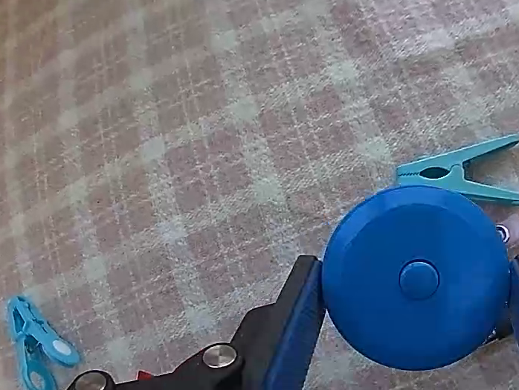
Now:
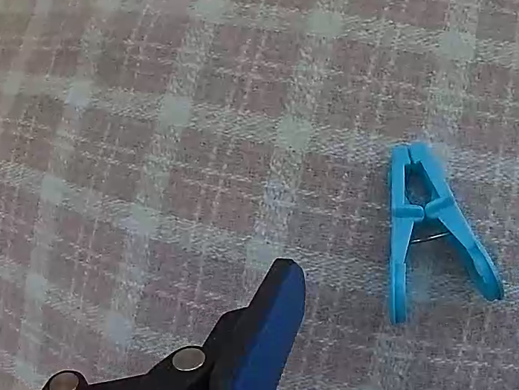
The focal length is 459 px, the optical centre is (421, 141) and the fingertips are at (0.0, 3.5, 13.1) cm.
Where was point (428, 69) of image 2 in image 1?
[13, 248]
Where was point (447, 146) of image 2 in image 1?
[33, 288]
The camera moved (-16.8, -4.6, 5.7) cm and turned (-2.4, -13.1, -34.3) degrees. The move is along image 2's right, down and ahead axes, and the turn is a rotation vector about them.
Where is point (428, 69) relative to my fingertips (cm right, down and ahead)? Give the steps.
Same point in image 1: (13, 248)
Lens distortion: too large to triangulate
Depth by eye ≈ 15.0 cm
Right of the camera = (x - centre x) * depth / focal length = (428 - 421) * 15.0 / 459 = 0.2 cm
Down from the camera = (y - centre y) * depth / focal length = (69 - 141) * 15.0 / 459 = -2.4 cm
Offset = (right, down, depth) - fingertips = (0.2, -2.4, 15.0) - (0.0, 3.5, 13.1) = (0.2, -5.9, 1.9) cm
Between the fingers? no
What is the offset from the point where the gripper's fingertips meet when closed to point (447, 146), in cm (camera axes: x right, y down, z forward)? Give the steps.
Same point in image 1: (33, 288)
Lens distortion: too large to triangulate
Depth by eye ≈ 14.4 cm
Right of the camera = (x - centre x) * depth / focal length = (447 - 421) * 14.4 / 459 = 0.8 cm
Down from the camera = (y - centre y) * depth / focal length = (146 - 141) * 14.4 / 459 = 0.2 cm
Offset = (right, down, depth) - fingertips = (0.8, 0.2, 14.4) - (0.0, 3.5, 13.1) = (0.8, -3.3, 1.3) cm
Between the fingers? no
